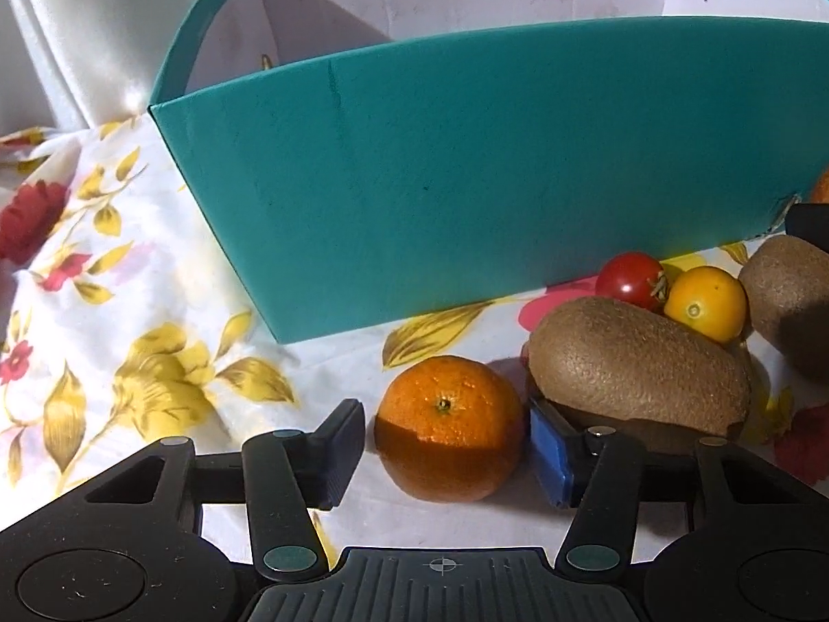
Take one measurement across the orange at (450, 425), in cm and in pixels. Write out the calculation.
True size ≈ 3.9 cm
Edge pixels: (450, 355), (450, 501)
Apparent size = 501 - 355 = 146 px
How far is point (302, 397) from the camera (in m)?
0.179
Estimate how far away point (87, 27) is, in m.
0.280
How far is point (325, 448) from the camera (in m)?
0.102
